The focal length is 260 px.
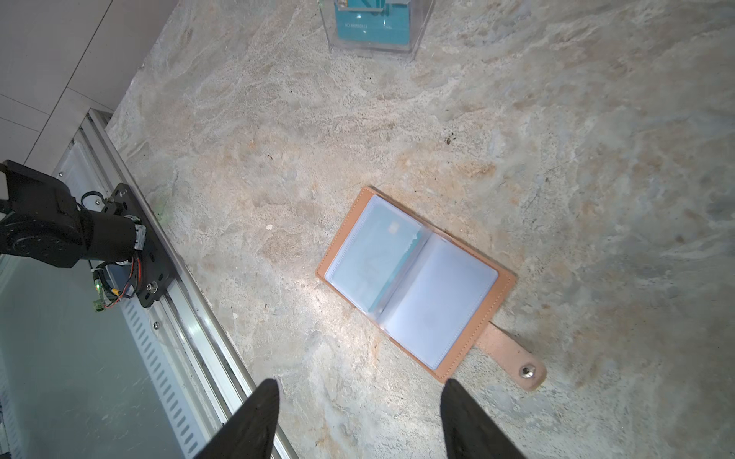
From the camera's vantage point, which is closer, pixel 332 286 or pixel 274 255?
pixel 332 286

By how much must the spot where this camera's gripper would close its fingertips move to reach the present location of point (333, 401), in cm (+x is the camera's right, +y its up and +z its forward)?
(-2.0, -9.6, 16.8)

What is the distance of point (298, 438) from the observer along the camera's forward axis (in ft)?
0.893

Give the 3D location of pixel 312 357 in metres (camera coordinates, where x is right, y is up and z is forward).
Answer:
(-0.044, -0.109, 0.276)

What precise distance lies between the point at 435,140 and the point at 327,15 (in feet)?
0.596

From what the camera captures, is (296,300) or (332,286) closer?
(332,286)

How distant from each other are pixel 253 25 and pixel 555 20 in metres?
0.362

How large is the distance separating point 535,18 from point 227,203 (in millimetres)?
377

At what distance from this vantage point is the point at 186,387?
33.1 centimetres

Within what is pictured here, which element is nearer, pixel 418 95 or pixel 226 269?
pixel 418 95

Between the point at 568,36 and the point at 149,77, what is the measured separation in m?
0.588

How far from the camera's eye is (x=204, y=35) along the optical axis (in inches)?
15.80

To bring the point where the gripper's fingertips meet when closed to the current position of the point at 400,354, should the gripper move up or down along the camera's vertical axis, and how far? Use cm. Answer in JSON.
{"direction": "down", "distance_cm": 4.4}

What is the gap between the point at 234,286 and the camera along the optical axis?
32.7 centimetres

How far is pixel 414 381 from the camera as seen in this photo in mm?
237

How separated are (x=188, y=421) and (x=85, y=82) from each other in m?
0.587

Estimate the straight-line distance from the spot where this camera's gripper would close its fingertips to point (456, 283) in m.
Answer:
0.159

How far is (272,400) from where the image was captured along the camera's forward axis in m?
0.084

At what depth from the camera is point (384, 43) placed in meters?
0.274

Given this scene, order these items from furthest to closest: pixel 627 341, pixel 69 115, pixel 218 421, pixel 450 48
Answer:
1. pixel 69 115
2. pixel 218 421
3. pixel 450 48
4. pixel 627 341

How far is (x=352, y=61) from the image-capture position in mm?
297

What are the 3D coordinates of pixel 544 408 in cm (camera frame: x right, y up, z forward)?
(14.8, -11.7, 20.0)

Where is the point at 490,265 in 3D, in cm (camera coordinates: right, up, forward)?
(11.7, -1.5, 22.1)

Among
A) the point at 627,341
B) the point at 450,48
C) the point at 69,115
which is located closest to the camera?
the point at 627,341

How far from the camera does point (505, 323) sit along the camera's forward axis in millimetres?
216

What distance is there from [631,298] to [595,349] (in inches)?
1.70

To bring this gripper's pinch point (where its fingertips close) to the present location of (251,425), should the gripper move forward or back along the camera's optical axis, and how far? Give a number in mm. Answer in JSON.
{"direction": "back", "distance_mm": 25}
